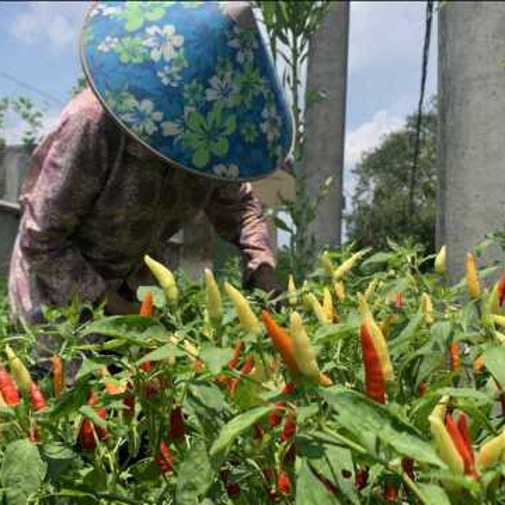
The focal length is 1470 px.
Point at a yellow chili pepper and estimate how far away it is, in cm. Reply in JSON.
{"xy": [376, 338], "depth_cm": 82.9}
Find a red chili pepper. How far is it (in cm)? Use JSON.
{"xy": [372, 368], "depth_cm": 83.0}
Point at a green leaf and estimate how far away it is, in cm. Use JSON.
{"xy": [378, 424], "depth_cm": 78.4}
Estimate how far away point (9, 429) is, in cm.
94.5
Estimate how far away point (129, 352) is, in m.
0.926
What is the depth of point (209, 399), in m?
0.875
